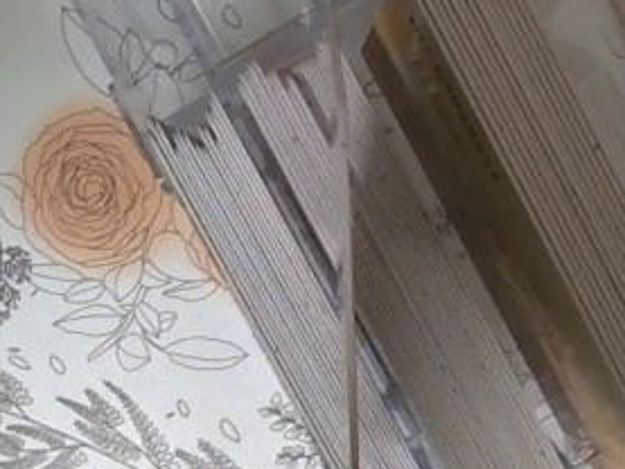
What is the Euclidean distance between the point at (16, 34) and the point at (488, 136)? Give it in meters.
approximately 0.149 m

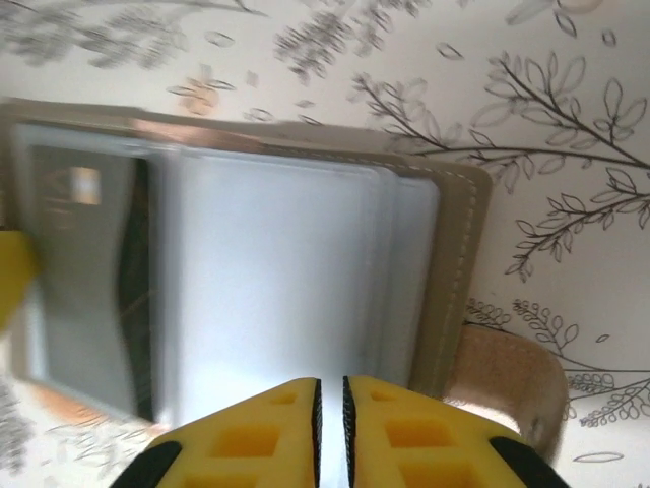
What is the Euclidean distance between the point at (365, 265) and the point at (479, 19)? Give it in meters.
approximately 0.063 m

